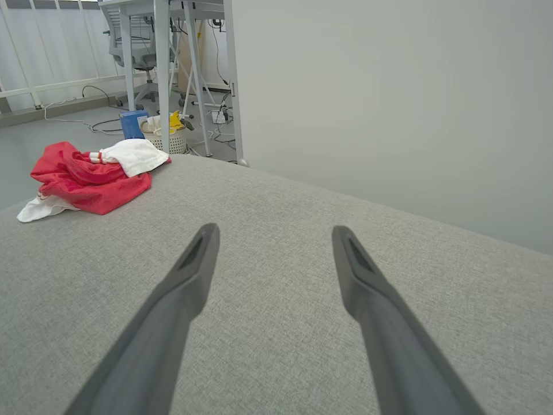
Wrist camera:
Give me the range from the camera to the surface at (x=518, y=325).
Approximately 22 centimeters.

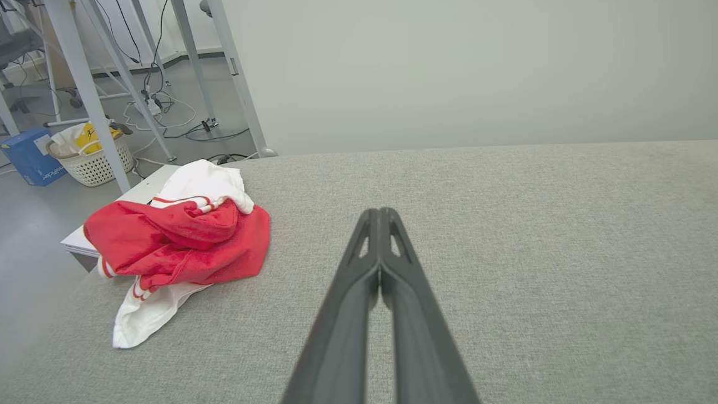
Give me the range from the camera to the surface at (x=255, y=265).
Approximately 29 centimeters.

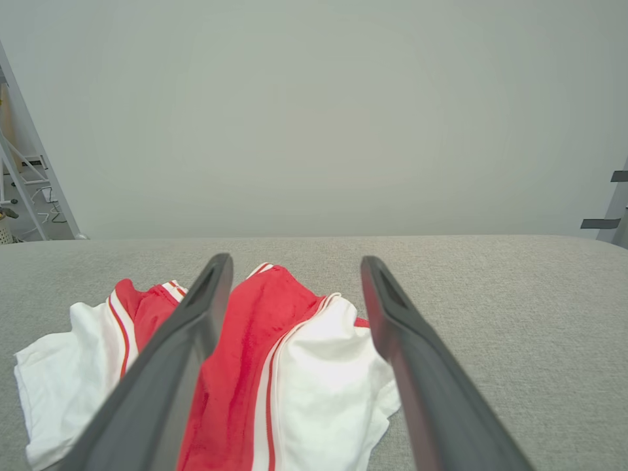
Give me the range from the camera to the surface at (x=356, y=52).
Approximately 53 centimeters.

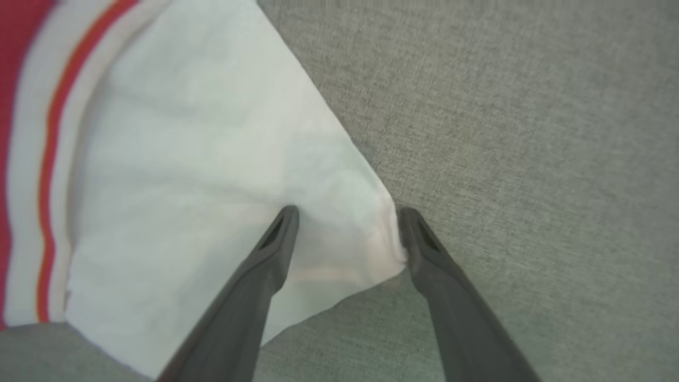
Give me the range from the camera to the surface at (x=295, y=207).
Approximately 10 centimeters.

